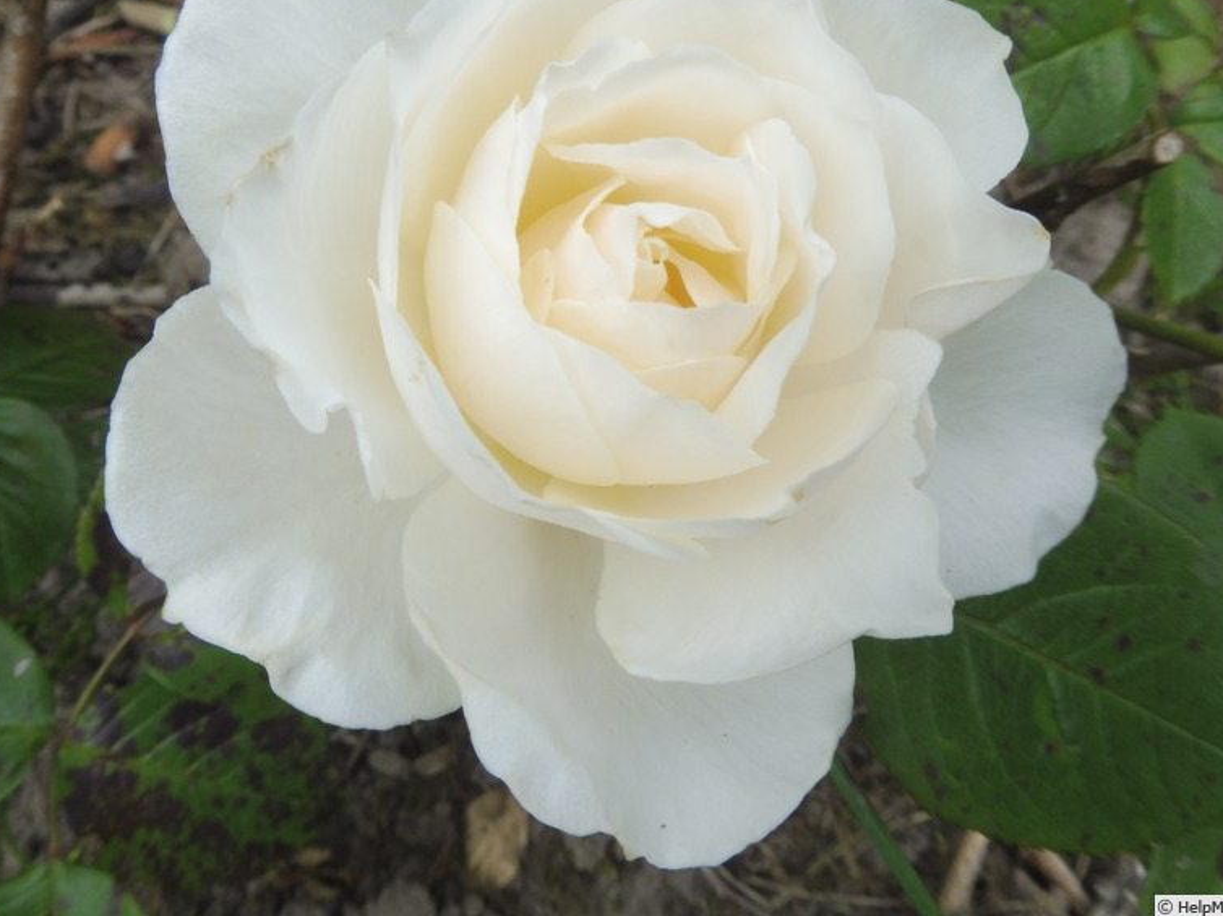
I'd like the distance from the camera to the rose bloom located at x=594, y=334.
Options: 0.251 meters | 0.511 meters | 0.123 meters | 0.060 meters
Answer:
0.123 meters
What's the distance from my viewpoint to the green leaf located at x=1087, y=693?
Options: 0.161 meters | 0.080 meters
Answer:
0.161 meters
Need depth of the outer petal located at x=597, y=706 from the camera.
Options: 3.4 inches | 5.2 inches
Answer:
5.2 inches
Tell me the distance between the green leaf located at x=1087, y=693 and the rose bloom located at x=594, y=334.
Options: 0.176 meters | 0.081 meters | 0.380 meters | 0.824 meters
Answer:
0.081 meters
